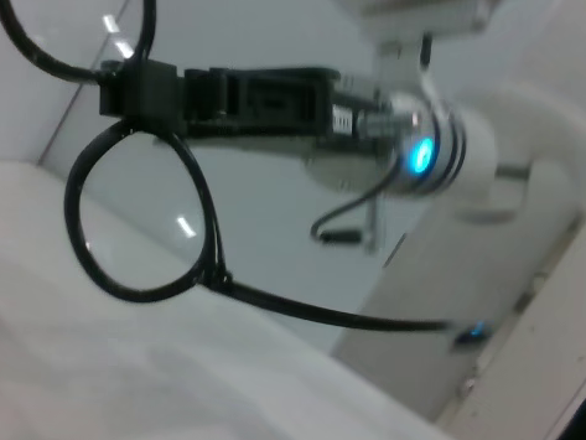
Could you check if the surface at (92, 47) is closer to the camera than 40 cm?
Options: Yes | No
No
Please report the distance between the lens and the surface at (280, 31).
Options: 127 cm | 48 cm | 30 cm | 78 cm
78 cm
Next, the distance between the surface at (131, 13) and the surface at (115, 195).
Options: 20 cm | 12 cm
20 cm
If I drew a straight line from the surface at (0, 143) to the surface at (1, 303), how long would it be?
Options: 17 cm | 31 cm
31 cm
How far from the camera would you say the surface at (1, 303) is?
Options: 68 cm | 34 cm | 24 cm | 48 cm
48 cm
